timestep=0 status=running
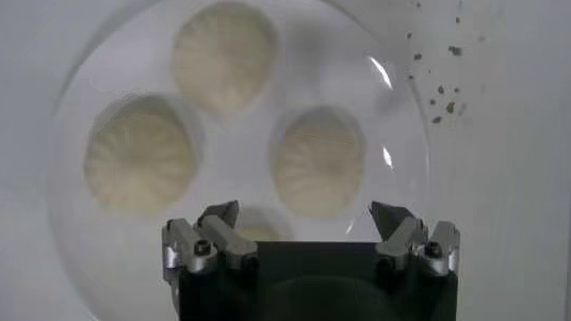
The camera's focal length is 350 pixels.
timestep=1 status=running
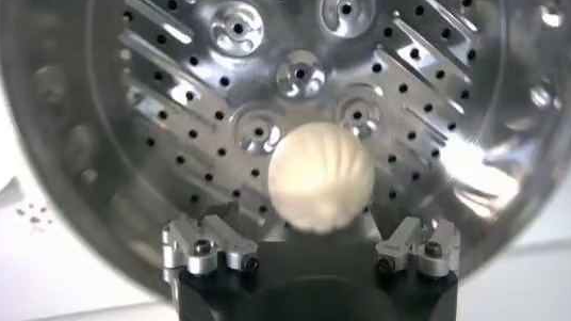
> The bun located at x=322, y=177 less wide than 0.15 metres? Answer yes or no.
yes
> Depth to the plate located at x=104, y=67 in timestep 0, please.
I'd say 0.272 metres.
